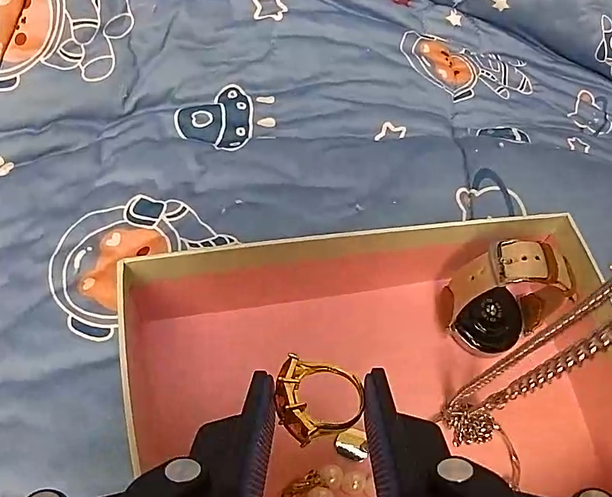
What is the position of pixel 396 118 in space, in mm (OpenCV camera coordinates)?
(57, -83, 287)

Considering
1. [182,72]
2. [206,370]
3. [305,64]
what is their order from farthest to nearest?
[305,64] → [182,72] → [206,370]

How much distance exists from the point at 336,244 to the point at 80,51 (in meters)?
0.19

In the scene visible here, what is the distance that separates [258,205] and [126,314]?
0.10 metres

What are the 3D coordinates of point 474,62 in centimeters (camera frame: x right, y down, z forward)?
(13.1, -14.7, 33.0)

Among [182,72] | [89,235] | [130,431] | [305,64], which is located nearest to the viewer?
[130,431]

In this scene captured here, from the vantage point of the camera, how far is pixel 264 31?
0.923 ft

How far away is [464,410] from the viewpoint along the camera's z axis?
0.18 metres

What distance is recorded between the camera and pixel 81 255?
0.650 ft

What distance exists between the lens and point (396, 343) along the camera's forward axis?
199mm

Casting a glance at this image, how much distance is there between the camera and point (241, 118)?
0.875ft

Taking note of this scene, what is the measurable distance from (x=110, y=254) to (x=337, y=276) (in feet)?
0.34

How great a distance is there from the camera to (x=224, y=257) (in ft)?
0.53

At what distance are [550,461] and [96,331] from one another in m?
0.21

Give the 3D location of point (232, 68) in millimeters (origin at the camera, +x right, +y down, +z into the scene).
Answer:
(-46, -112, 273)

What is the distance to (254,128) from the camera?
0.873 feet

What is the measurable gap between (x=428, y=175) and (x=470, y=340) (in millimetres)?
95

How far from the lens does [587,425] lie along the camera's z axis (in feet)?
0.61

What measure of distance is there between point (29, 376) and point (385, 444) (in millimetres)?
150

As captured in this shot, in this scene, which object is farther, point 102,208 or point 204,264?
point 102,208

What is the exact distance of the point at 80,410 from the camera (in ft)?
0.52

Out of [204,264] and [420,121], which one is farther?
[420,121]

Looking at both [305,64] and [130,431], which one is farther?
[305,64]
